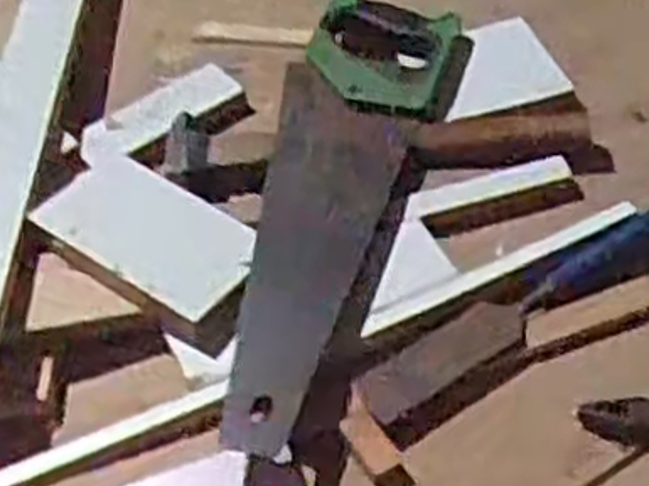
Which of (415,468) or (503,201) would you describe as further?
(503,201)

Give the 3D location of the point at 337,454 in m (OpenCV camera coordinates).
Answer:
(0.008, 0.122, 0.680)

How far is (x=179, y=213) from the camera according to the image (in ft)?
2.582

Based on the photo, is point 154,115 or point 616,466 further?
point 154,115

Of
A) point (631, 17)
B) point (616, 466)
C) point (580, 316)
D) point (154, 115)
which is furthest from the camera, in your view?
point (631, 17)

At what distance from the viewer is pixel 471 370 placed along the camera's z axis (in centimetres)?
72.0

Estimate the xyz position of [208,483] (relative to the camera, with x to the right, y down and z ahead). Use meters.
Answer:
(-0.064, 0.133, 0.657)

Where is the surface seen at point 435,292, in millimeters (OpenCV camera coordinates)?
(71, 32, 746)

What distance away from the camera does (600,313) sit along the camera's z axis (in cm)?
74.3

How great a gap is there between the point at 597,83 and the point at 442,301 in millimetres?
489

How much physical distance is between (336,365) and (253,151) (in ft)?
0.611

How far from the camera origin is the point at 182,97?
2.855 feet

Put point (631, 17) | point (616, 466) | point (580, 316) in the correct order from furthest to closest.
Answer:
point (631, 17)
point (580, 316)
point (616, 466)

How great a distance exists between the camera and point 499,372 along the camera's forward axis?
0.725m

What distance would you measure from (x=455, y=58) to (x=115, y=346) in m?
0.358

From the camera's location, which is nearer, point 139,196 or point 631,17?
point 139,196

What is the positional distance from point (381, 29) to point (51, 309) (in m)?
0.335

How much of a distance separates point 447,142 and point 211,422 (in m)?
0.272

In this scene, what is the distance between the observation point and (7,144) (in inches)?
32.26

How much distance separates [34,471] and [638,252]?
398mm

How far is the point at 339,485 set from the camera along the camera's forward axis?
0.668 meters

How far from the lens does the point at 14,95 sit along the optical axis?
0.864 meters

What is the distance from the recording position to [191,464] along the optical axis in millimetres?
665
